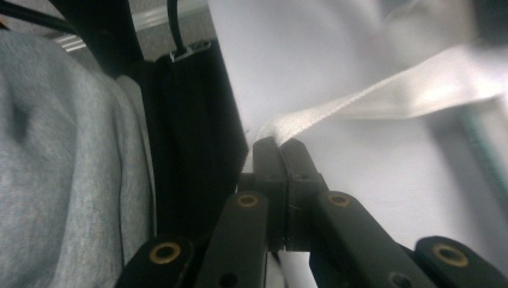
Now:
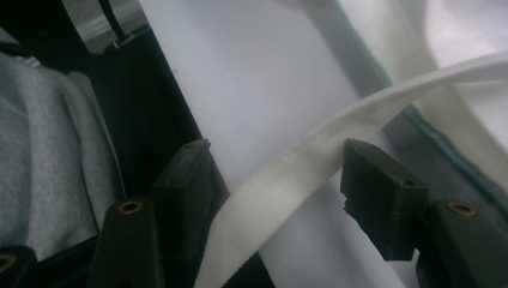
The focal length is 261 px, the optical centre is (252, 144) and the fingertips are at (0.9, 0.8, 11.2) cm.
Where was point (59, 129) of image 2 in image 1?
[105, 154]
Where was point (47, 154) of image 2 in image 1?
[89, 184]
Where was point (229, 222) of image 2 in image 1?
out of view
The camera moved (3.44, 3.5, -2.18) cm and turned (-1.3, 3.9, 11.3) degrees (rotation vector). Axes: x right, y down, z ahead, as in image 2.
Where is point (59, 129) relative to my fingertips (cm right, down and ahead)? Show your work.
In image 1: (105, 154)
Lens distortion: small
Corrected for the turn = (105, 154) rotated by (1.3, -3.9, -11.3) degrees = (86, 180)
Disparity in y = 180 − 129 = 51 px
Pixels from centre = 180 − 144 = 36 px
Depth = (focal length × move down − pixels from centre × move ahead) / disparity = (261 × 3.5 − 36 × (-2.18)) / 51 = (913.5 − (-78.48)) / 51 = 991.98 / 51 = 19.5 cm
Right of the camera ≈ -14.6 cm
Down from the camera ≈ -1.2 cm
From the fingertips = (right, down, depth) − fingertips = (-14.6, -1.2, 19.5) − (0.9, 0.8, 11.2) = (-15.5, -2.0, 8.3) cm
If I closed now, would that point be between the fingertips? no
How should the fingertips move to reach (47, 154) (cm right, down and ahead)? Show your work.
In image 1: (89, 184)
Lens distortion: small
Corrected for the turn = (89, 184) rotated by (1.3, -3.9, -11.3) degrees = (75, 214)
Disparity in y = 214 − 154 = 60 px
Pixels from centre = 214 − 144 = 70 px
Depth = (focal length × move down − pixels from centre × move ahead) / disparity = (261 × 3.5 − 70 × (-2.18)) / 60 = (913.5 − (-152.6)) / 60 = 1066.1 / 60 = 17.8 cm
Right of the camera ≈ -14.2 cm
Down from the camera ≈ 0.7 cm
From the fingertips = (right, down, depth) − fingertips = (-14.2, 0.7, 17.8) − (0.9, 0.8, 11.2) = (-15.1, -0.1, 6.6) cm
If I closed now, would that point be between the fingertips? no
